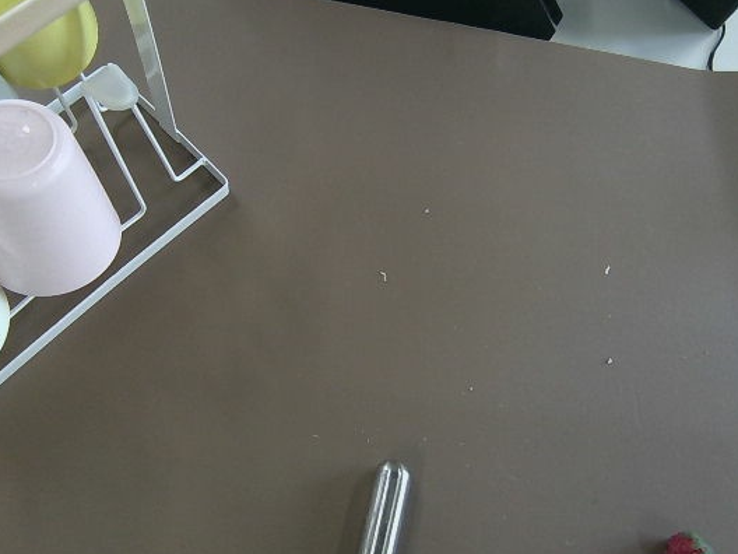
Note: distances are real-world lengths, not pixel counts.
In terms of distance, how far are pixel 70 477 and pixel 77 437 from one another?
2.5cm

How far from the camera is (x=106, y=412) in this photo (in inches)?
16.30

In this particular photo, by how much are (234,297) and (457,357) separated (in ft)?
0.537

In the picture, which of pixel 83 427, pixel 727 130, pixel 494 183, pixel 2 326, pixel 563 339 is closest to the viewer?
pixel 2 326

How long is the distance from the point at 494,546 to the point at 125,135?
38.6 centimetres

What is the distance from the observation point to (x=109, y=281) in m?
0.435

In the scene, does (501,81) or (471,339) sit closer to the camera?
(471,339)

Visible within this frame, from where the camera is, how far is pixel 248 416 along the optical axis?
428mm

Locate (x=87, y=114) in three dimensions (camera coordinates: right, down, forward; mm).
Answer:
(-205, -119, 470)

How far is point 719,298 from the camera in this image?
515 mm

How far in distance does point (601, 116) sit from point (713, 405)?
24.5 centimetres

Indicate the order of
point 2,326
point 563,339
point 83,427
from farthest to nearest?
point 563,339
point 83,427
point 2,326

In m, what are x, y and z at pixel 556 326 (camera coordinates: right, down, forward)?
(0.139, 0.037, 0.485)

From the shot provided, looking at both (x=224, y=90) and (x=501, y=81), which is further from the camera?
(x=501, y=81)

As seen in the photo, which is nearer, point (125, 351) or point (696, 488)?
point (125, 351)

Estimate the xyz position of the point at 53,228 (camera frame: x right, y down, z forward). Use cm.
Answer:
(-15.1, -2.3, 30.9)

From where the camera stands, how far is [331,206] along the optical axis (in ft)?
1.590

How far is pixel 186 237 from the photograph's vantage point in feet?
1.505

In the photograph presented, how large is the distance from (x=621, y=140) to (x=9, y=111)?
45.2 centimetres

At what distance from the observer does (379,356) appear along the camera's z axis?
1.495 ft

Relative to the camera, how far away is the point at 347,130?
50.6 cm

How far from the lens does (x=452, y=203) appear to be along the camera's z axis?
50.2 cm

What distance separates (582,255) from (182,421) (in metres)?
0.319
